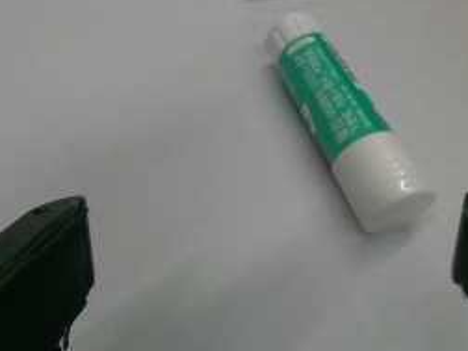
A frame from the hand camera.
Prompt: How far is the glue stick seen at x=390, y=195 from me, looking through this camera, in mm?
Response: Somewhere near 128 mm.

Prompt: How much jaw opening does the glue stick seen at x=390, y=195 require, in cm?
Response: It's about 2.3 cm across.

